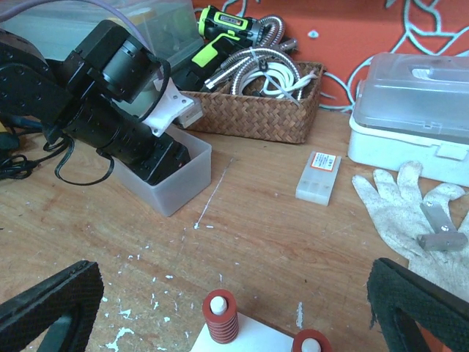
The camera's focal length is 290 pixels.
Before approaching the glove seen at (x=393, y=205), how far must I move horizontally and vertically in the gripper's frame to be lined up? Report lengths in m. right by 0.216 metres / down by 0.141 metres
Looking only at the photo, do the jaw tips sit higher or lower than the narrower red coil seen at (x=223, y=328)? higher
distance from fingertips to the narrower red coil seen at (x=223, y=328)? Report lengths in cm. approx. 17.7 centimetres
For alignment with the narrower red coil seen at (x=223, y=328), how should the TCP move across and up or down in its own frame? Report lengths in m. left by 0.010 metres / down by 0.154 metres
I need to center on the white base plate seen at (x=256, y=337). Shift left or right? right
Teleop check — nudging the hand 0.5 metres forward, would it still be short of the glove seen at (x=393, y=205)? no
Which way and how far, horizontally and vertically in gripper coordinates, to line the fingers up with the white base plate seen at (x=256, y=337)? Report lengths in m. right by 0.021 metres / down by 0.189 metres
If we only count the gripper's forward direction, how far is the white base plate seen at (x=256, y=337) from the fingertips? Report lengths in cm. approx. 10.1 centimetres
